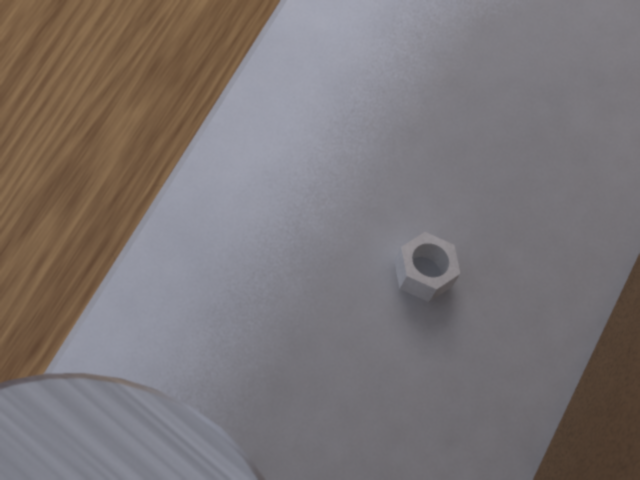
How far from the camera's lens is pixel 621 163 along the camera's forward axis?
554 mm

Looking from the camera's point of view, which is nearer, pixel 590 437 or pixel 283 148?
pixel 590 437

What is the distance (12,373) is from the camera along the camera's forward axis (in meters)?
1.130

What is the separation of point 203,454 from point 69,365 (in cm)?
16.2

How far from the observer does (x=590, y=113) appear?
1.840 ft

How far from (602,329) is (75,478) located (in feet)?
0.787

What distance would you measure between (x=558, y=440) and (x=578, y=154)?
0.345ft

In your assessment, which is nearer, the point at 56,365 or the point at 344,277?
the point at 56,365

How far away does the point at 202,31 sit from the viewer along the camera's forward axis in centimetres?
128.5

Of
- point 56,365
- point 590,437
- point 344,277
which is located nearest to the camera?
point 590,437

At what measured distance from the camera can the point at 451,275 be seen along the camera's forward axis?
512 mm

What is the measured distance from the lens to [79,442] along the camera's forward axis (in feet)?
1.063

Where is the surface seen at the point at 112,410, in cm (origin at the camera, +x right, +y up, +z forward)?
(-3.8, -3.1, 32.8)

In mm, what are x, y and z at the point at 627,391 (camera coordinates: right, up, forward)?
(71, -35, 416)

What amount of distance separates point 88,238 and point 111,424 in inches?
34.17

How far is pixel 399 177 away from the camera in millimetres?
534

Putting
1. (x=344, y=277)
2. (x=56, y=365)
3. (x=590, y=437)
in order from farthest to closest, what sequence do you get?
(x=344, y=277) → (x=56, y=365) → (x=590, y=437)

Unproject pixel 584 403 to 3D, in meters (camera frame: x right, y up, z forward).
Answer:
(0.070, -0.043, 0.476)

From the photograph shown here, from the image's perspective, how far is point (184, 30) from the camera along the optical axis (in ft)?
4.208

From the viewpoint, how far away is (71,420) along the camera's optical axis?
12.82 inches

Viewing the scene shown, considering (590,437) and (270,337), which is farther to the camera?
(270,337)

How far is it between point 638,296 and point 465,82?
103mm

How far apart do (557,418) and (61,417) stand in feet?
0.705
